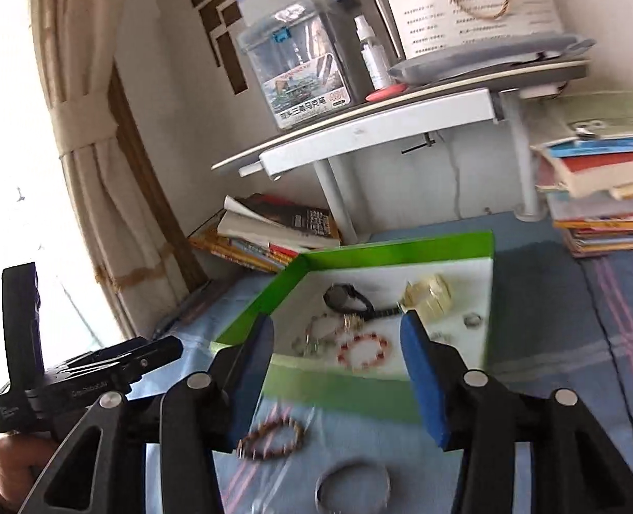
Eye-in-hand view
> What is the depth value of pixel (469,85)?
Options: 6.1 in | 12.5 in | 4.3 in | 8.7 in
8.7 in
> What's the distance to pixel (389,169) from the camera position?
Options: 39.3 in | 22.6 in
22.6 in
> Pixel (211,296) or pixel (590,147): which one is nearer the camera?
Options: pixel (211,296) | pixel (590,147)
pixel (590,147)
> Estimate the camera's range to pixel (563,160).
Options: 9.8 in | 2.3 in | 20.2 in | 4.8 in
9.8 in
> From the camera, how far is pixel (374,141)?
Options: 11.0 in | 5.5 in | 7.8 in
11.0 in
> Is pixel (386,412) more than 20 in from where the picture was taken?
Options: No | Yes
No
